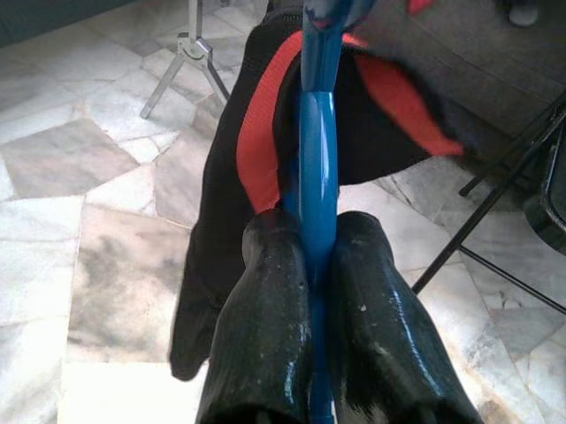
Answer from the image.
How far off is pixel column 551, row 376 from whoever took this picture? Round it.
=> 78 cm
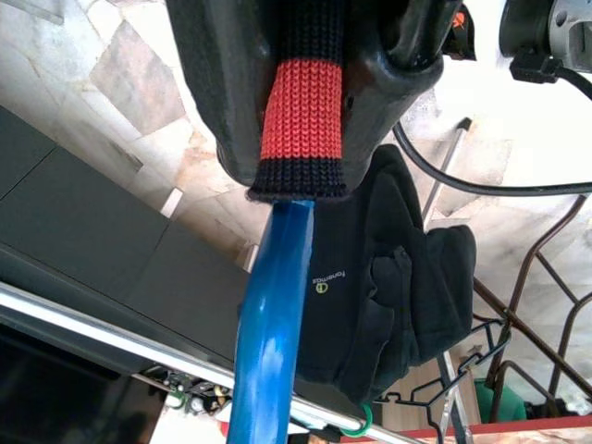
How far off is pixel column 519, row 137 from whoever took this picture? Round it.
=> 104 cm
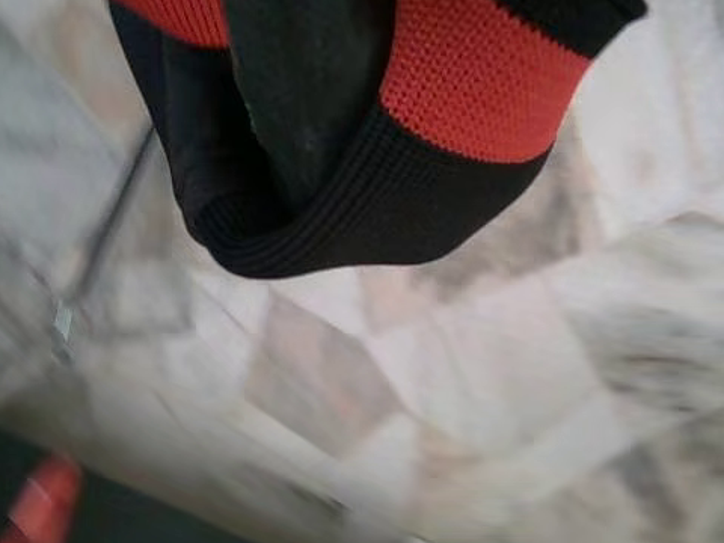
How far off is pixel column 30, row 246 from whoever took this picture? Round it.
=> 102 cm
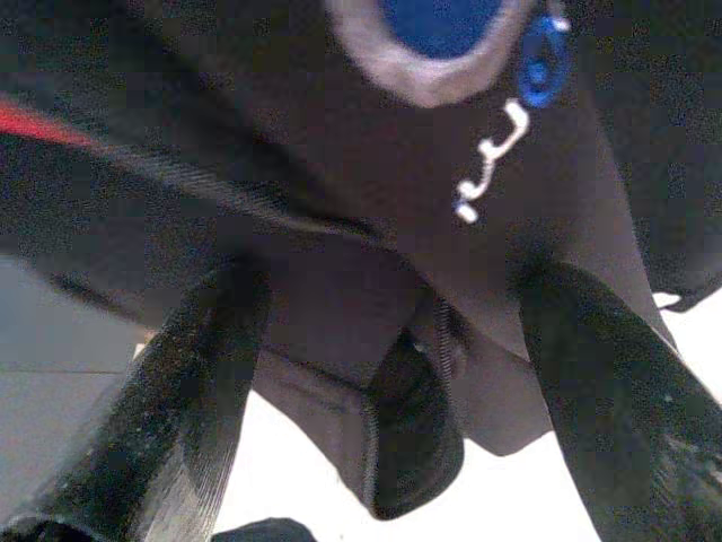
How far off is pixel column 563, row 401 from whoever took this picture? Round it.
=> 8 cm
